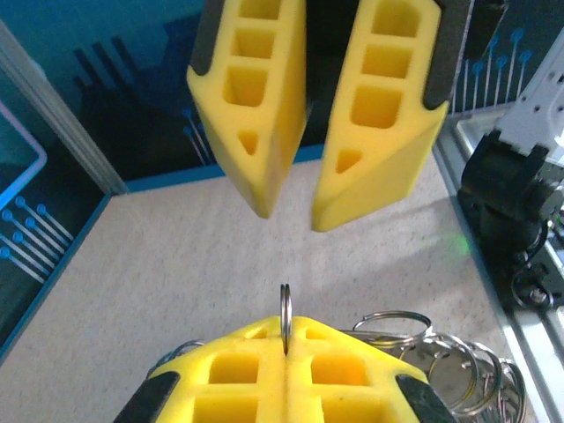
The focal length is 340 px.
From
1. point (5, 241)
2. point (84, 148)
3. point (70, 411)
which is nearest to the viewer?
point (70, 411)

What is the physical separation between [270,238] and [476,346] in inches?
12.56

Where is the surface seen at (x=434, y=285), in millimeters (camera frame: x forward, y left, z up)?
(423, -190, -92)

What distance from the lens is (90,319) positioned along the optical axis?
54.6cm

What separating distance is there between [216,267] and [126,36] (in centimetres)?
44.6

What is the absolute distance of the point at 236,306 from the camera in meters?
0.485

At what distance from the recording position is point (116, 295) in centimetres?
56.8

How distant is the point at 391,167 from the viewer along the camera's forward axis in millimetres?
81

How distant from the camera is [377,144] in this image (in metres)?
0.077

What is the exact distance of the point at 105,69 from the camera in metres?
0.659

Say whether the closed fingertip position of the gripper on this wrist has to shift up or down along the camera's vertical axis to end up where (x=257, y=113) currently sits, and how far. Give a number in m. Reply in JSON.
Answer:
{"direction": "up", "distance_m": 0.058}

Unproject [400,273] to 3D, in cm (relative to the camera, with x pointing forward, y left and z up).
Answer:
(44.9, -15.6, -8.2)

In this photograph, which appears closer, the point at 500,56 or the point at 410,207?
the point at 410,207

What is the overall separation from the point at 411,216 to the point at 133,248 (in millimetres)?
497

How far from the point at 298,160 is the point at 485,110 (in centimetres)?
36.3

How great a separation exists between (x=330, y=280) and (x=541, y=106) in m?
0.305

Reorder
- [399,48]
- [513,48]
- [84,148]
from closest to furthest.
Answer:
[399,48] < [513,48] < [84,148]

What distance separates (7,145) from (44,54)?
18.7 centimetres

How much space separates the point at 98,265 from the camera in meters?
0.636

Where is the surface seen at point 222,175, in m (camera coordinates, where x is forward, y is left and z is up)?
(0.738, 0.128, 0.076)

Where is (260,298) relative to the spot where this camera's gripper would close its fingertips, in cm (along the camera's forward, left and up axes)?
(39.1, 3.2, -8.9)

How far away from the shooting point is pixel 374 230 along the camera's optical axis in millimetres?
512

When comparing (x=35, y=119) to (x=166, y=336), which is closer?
(x=166, y=336)

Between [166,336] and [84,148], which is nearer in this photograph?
[166,336]

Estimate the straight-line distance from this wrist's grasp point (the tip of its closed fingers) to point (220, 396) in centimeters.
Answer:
3.7

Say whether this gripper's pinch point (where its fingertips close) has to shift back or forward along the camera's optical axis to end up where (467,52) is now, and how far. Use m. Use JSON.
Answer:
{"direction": "forward", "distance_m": 0.027}

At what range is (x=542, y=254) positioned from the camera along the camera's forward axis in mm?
404
